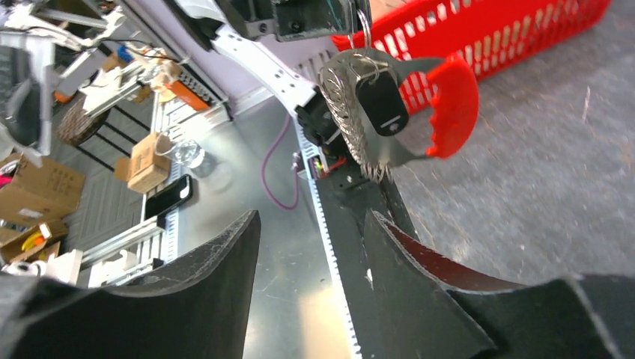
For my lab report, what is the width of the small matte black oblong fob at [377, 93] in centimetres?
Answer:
about 2.2 centimeters
